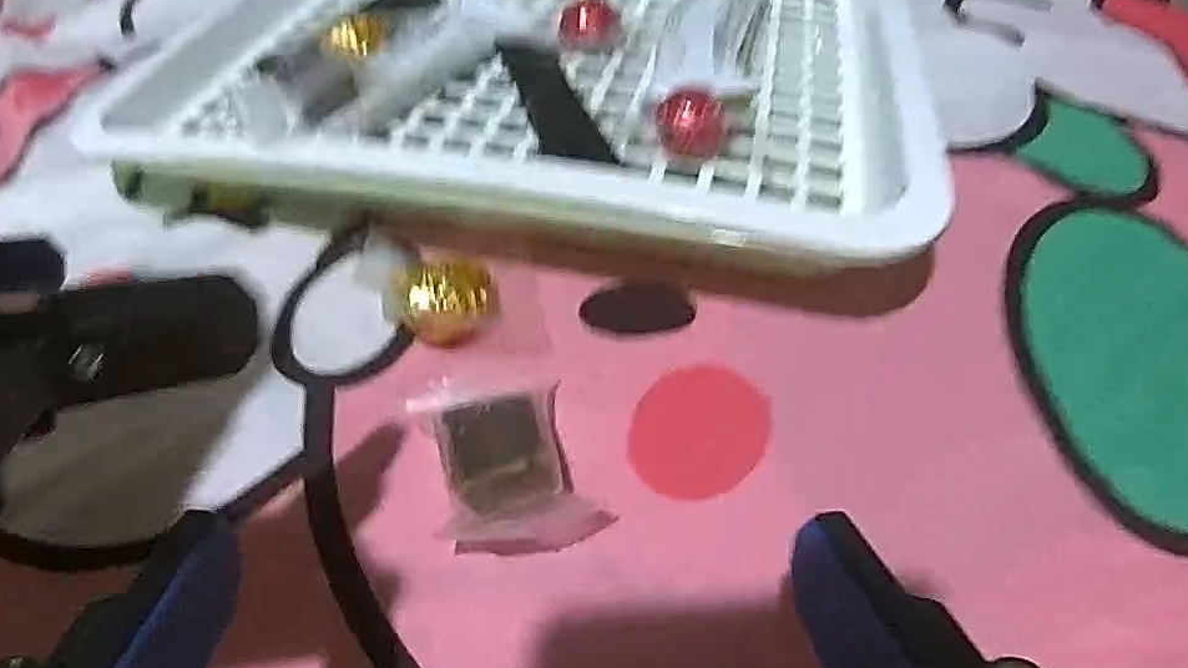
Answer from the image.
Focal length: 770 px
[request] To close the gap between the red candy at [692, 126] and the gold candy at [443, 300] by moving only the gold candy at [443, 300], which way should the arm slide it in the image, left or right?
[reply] right
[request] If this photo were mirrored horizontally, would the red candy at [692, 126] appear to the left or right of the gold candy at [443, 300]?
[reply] left
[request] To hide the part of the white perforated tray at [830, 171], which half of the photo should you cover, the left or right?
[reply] right
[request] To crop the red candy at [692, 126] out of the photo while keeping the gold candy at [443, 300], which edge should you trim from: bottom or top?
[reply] top
